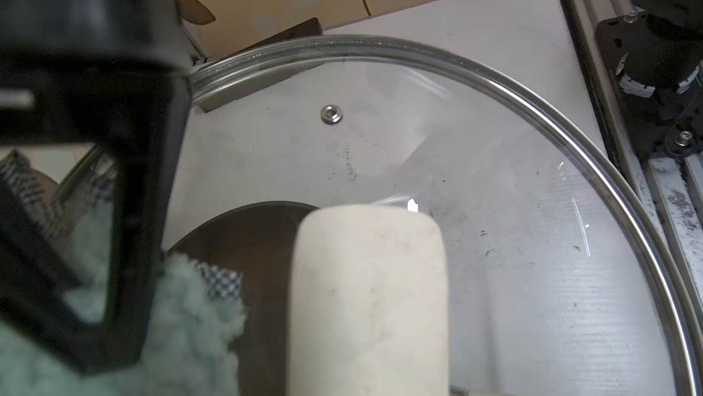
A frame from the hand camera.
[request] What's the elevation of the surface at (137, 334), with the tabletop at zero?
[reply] ~25.7 centimetres.
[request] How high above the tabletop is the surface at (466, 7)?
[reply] ~0.0 centimetres.
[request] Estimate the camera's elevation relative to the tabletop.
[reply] ~32.3 centimetres.
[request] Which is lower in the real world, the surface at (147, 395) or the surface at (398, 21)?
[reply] The surface at (398, 21).
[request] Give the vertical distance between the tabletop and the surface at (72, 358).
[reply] ~26.2 centimetres.
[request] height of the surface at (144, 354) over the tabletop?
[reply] ~25.0 centimetres.
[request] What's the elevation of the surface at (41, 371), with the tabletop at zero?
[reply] ~26.1 centimetres.
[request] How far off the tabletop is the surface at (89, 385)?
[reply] ~25.3 centimetres.
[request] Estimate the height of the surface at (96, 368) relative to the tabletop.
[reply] ~25.6 centimetres.
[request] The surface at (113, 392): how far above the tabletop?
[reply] ~24.9 centimetres.
